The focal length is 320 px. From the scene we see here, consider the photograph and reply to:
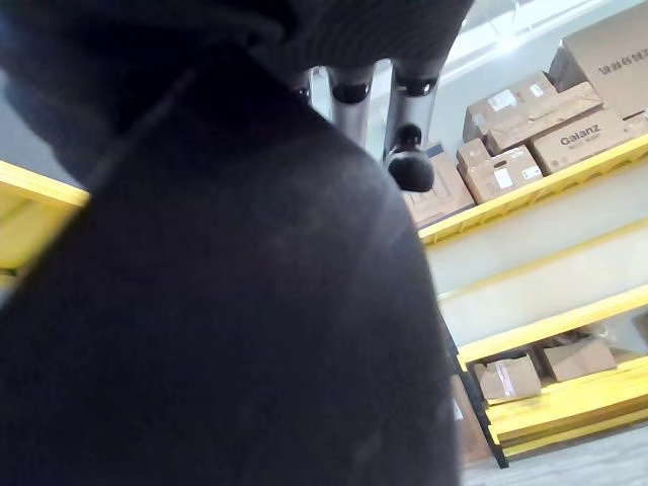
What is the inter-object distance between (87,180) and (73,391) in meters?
0.047

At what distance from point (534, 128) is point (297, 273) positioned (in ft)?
4.274

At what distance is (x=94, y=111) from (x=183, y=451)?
0.231 feet

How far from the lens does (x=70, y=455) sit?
0.231ft

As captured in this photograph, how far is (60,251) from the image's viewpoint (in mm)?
69

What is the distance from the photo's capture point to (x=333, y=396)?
0.054 metres

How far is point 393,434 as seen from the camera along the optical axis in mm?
56

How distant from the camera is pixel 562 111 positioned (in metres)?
1.020

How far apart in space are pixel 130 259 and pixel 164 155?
0.063 feet

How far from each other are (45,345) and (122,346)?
0.023 m

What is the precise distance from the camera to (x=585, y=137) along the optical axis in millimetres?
986

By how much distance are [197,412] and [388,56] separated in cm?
9.3

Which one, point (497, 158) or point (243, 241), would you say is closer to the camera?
point (243, 241)

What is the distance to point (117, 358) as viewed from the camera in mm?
68

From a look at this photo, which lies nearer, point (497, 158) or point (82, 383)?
point (82, 383)

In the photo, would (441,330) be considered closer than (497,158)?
Yes

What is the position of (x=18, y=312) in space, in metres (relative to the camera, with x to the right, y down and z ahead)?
(-0.069, 0.013, 0.075)

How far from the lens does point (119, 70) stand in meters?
0.055

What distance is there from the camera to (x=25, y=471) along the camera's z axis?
7.1 centimetres

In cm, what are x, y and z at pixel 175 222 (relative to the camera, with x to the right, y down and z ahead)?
(-2.3, -0.6, 5.6)

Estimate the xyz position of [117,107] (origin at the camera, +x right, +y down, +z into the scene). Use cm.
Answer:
(-3.4, -2.6, 5.6)
